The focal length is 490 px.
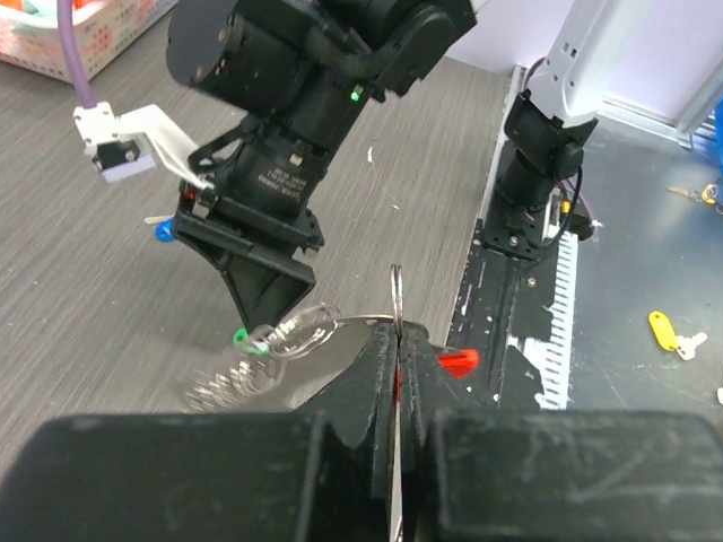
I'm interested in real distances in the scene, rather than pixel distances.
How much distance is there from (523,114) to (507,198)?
0.113 m

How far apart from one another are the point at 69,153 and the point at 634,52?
77.1 centimetres

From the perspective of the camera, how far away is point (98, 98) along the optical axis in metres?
0.606

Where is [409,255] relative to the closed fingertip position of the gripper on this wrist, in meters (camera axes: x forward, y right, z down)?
(0.387, 0.043, -0.036)

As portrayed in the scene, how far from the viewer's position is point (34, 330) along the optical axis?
0.436m

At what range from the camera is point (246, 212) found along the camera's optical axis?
31.9cm

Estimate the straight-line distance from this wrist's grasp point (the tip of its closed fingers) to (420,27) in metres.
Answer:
0.190

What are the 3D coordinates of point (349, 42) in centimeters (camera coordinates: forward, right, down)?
(27.3, -0.6, -12.8)

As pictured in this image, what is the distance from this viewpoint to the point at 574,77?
17.32 inches

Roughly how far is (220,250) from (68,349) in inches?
8.04

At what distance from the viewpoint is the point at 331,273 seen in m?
0.510

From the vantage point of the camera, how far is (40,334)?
0.434 meters

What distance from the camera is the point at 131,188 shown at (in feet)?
1.763

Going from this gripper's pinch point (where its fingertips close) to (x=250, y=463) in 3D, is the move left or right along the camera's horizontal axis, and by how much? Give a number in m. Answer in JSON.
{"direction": "left", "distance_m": 0.018}

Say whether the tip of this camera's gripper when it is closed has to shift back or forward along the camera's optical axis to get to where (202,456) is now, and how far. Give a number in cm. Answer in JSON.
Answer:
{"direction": "back", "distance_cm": 11.5}

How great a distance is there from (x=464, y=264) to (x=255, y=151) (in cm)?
29.6

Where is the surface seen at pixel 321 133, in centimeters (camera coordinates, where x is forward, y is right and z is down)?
(30.9, -2.4, -8.6)

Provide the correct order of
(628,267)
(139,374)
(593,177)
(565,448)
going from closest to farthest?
1. (565,448)
2. (139,374)
3. (628,267)
4. (593,177)

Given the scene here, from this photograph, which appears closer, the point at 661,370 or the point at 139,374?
the point at 139,374

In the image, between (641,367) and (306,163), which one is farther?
(641,367)

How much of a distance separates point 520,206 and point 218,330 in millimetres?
372

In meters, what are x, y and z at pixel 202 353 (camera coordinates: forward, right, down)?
(0.442, -0.139, 0.073)

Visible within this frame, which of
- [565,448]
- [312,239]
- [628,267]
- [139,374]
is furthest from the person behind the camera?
[628,267]

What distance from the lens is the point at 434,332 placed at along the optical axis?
48.6 cm

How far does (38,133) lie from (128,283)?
23.0 cm

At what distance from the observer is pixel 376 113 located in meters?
0.671

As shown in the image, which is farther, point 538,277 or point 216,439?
point 538,277
